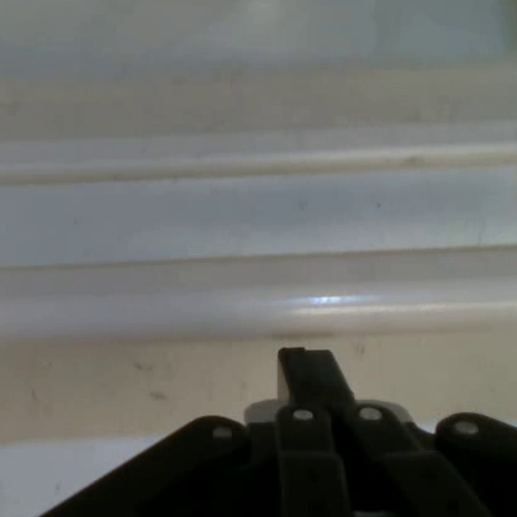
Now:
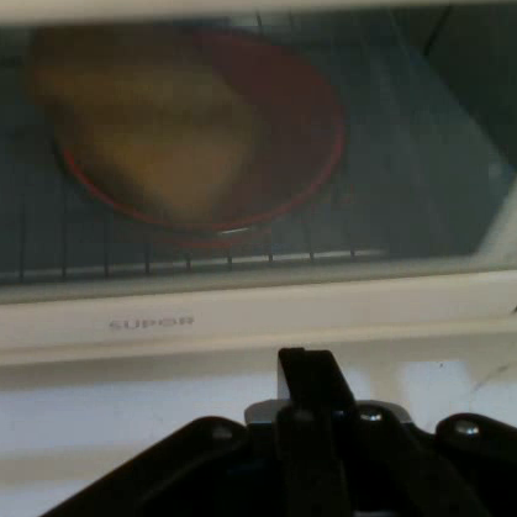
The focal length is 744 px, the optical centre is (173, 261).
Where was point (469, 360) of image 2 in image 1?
out of view
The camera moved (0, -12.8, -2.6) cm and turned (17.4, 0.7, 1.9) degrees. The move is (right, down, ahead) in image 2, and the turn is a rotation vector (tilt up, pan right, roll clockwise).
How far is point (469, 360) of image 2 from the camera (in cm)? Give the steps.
Match in image 1: out of view, so can't triangulate
Depth by eye ≈ 43.5 cm
